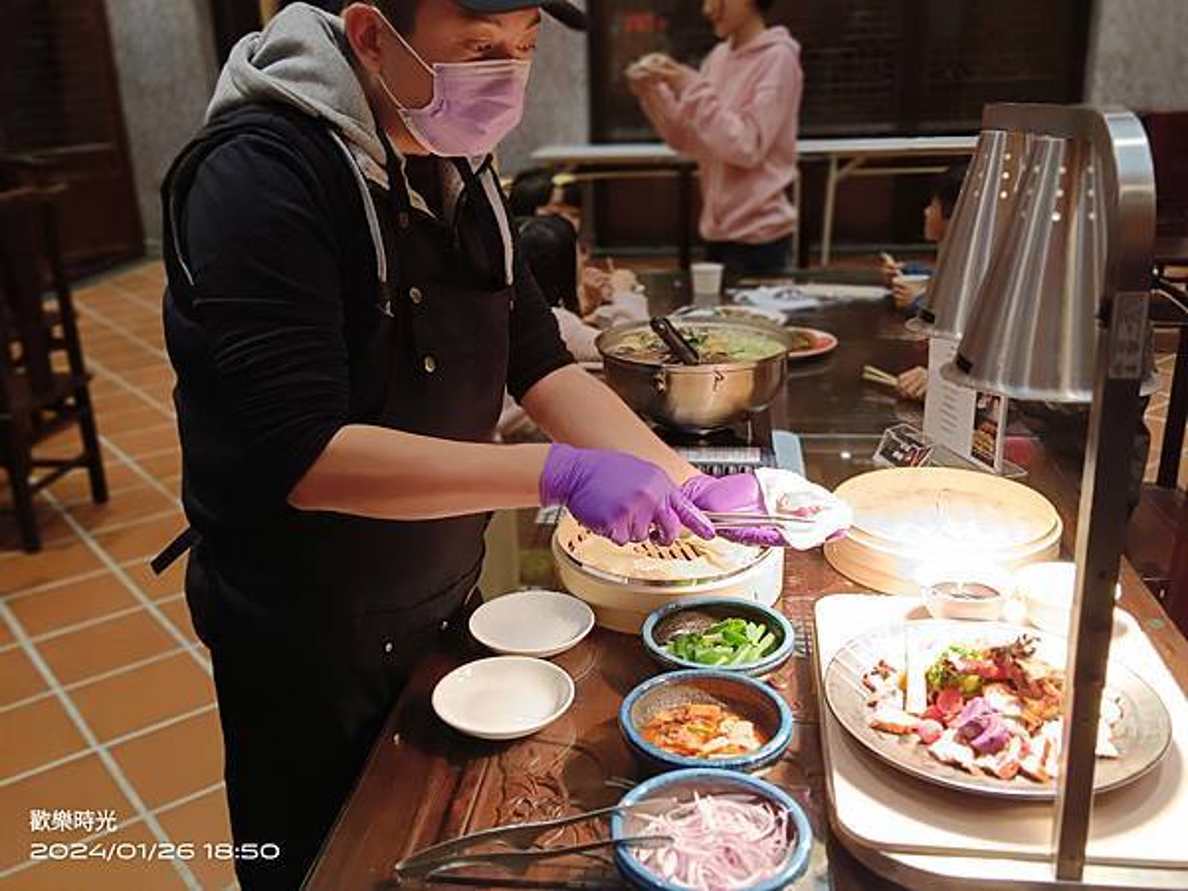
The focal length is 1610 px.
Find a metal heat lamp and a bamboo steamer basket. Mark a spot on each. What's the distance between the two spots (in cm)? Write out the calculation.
Metal heat lamp: at (1074, 355), depth ≈ 115.7 cm
Bamboo steamer basket: at (939, 525), depth ≈ 174.0 cm
Gap across the image ≈ 15.4 cm
Depth gap = 174.0 - 115.7 = 58.3 cm
Distance = sqrt(gap across the image^2 + depth gap^2) = sqrt(15.4^2 + 58.3^2) = 60.3 cm
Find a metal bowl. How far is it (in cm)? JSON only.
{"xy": [695, 383], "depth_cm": 195.7}
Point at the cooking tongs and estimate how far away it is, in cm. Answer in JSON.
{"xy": [517, 846], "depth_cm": 129.1}
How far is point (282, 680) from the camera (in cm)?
162.4
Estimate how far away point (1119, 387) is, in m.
1.11
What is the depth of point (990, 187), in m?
1.31
